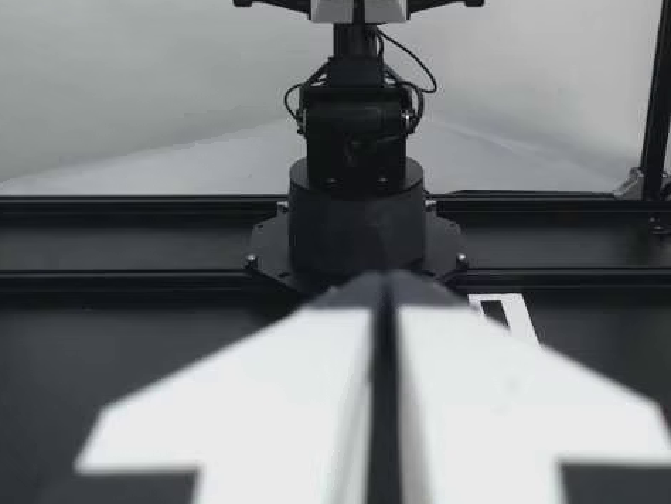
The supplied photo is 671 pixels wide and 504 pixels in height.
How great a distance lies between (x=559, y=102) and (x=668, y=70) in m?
0.11

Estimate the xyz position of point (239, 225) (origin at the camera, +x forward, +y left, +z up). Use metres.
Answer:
(0.897, 0.094, 0.026)

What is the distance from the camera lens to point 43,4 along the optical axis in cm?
90.9

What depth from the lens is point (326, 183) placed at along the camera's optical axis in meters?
0.67

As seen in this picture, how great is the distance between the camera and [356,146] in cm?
64.2

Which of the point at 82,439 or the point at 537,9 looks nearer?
the point at 82,439

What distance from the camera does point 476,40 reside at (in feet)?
3.01

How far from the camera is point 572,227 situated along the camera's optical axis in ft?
2.86

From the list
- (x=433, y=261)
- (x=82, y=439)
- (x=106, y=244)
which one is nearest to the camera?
(x=82, y=439)

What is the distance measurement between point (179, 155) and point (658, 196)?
0.52 m

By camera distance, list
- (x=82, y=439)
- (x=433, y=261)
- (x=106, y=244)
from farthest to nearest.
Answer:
(x=106, y=244) > (x=433, y=261) > (x=82, y=439)

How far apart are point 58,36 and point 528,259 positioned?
519mm

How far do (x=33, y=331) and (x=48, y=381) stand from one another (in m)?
0.07

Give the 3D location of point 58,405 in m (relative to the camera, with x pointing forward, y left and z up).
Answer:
(0.646, 0.194, -0.108)

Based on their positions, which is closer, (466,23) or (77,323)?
(77,323)

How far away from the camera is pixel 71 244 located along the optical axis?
34.30 inches

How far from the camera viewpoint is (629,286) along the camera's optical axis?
76.0cm

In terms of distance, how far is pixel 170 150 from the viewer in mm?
988

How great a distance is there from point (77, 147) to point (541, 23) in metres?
0.51

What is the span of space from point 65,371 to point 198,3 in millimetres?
416

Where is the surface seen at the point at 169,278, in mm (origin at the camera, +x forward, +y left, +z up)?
(777, 141, -22)

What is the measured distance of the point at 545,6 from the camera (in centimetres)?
89.1
